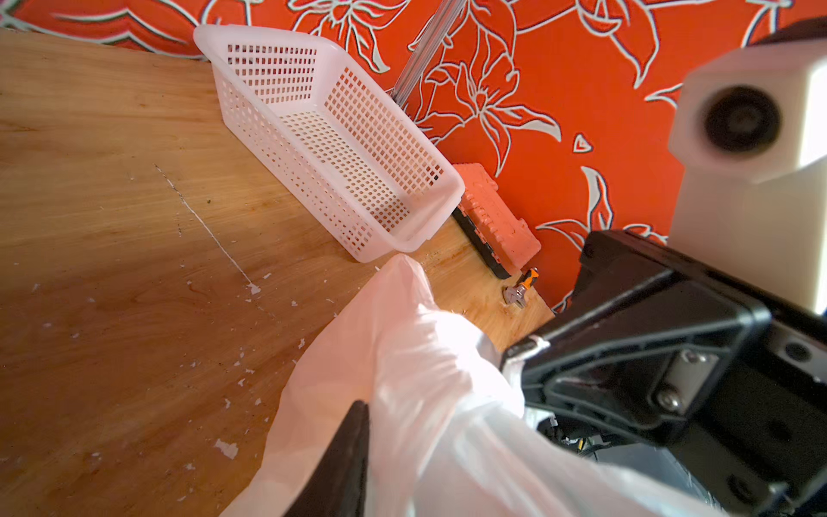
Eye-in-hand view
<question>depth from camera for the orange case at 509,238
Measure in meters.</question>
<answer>Roughly 0.635 meters from the viewpoint.</answer>
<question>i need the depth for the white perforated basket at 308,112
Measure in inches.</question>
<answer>The white perforated basket at 308,112 sits about 20.9 inches away.</answer>
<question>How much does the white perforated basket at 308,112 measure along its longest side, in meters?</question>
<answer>About 0.354 meters.</answer>
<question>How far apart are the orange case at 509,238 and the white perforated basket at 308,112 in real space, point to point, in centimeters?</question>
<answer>I'd say 46.6 centimeters.</answer>
